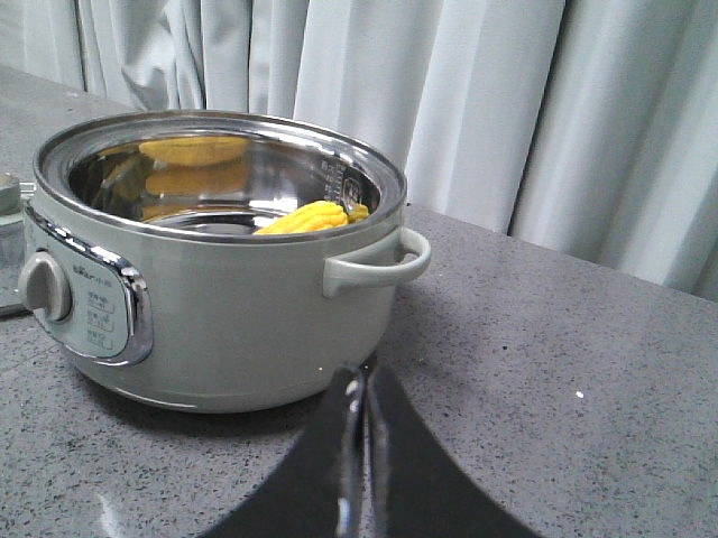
Question: Say how far the pot at pixel (214, 280) is from the corn at pixel (313, 218).
Answer: 5.5 inches.

Question: pixel (162, 249) vs the corn at pixel (313, 218), which is further away
Answer: The corn at pixel (313, 218).

Question: Can you measure pixel (49, 317) to pixel (608, 76)?
Answer: 21.0 inches.

Question: Say which is more distant from the camera: pixel (49, 317) or pixel (610, 164).
Answer: Pixel (610, 164).

Question: Taking depth into account, what's the distance between pixel (266, 507) and pixel (524, 226)?
Answer: 25.0 inches.

Question: What's the distance between pixel (605, 402) and pixel (610, 164)?
Answer: 11.7 inches.

Question: What is the depth value of the pot at pixel (214, 280)?
Answer: 11.2 inches.

